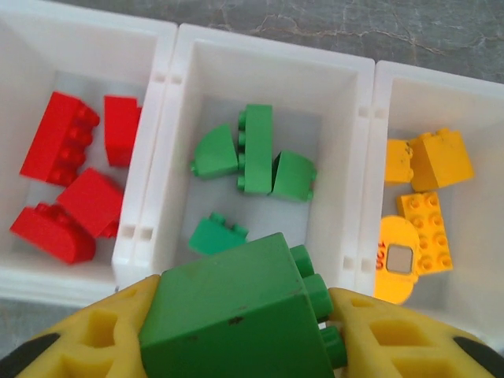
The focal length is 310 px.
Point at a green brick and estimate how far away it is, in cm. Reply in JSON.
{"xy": [294, 173], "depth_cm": 22.5}
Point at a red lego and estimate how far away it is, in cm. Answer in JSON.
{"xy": [44, 224], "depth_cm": 20.3}
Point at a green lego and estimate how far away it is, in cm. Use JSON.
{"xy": [237, 313], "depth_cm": 6.2}
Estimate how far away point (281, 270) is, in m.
0.073
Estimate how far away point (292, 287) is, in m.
0.065
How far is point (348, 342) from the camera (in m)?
0.068
